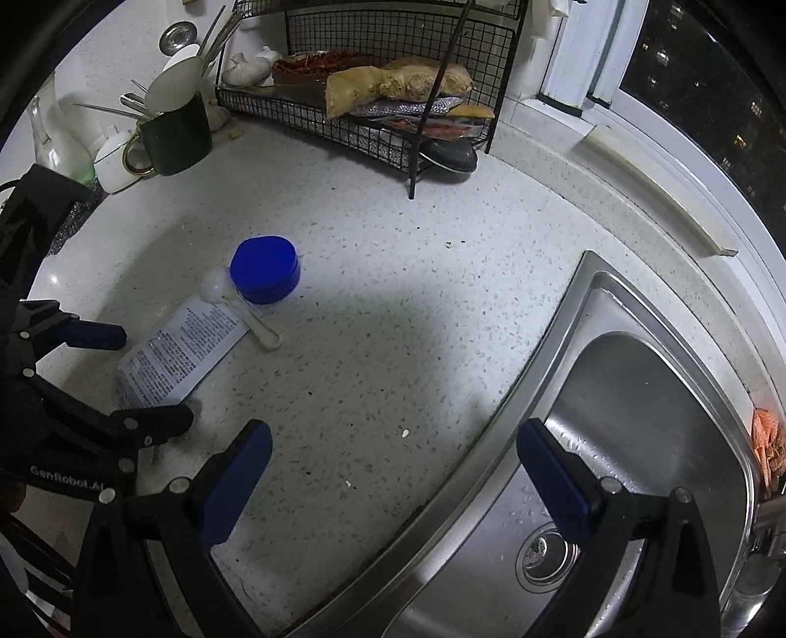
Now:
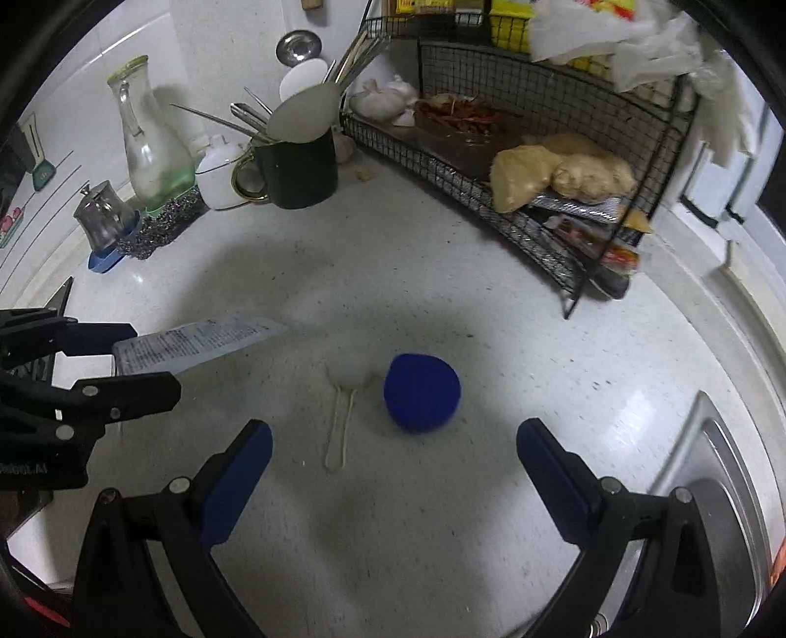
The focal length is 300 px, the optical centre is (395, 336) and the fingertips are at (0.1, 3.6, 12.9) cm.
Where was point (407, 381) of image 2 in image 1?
[249, 257]
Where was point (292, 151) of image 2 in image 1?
[169, 123]
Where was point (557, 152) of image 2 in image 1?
[388, 69]
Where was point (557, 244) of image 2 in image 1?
[392, 137]
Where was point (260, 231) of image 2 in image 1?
[148, 198]
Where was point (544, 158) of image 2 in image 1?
[370, 72]
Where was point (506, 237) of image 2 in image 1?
[348, 145]
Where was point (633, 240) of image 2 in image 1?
[470, 122]
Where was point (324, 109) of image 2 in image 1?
[188, 78]
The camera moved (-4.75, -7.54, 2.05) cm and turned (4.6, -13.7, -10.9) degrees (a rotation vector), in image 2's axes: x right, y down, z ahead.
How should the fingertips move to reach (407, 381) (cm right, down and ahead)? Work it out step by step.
In image 1: (249, 257)
Lens distortion: too large to triangulate
Estimated depth ≈ 17.6 cm
Right of the camera = (x - centre x) × depth / focal length = (407 - 395) × 17.6 / 300 = 0.7 cm
Down from the camera = (y - centre y) × depth / focal length = (381 - 336) × 17.6 / 300 = 2.6 cm
From the fingertips = (right, down, depth) - fingertips = (0.7, 2.6, 17.6) - (0.1, 3.6, 12.9) = (0.6, -1.0, 4.7) cm
Would the fingertips close on that exact spot? no
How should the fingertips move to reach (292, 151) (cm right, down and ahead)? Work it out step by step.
In image 1: (169, 123)
Lens distortion: too large to triangulate
Estimated depth ≈ 24.0 cm
Right of the camera ≈ -10.1 cm
Down from the camera ≈ -18.0 cm
From the fingertips = (right, down, depth) - fingertips = (-10.1, -18.0, 24.0) - (0.1, 3.6, 12.9) = (-10.2, -21.6, 11.1) cm
Would the fingertips close on that exact spot? no
